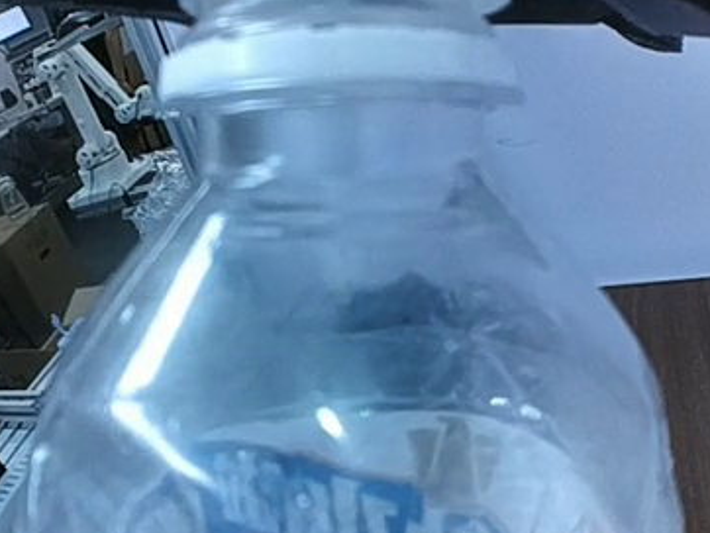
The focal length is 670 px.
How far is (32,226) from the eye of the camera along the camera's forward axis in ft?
8.490

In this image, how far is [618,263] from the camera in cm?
67.0

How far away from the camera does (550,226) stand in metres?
0.673

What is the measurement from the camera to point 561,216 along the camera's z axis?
26.15 inches

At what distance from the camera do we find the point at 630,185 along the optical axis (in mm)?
625

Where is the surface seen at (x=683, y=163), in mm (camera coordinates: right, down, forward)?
(321, -106, 596)

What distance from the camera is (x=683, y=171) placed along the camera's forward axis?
599 mm

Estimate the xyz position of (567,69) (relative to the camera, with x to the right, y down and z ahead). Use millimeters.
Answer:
(198, -187, 587)

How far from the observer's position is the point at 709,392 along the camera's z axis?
18.78 inches

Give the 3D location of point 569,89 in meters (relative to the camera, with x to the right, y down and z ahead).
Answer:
(0.202, -0.170, 0.595)

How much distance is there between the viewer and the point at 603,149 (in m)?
0.616

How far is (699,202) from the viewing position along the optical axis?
61.0 cm

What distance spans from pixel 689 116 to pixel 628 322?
207mm
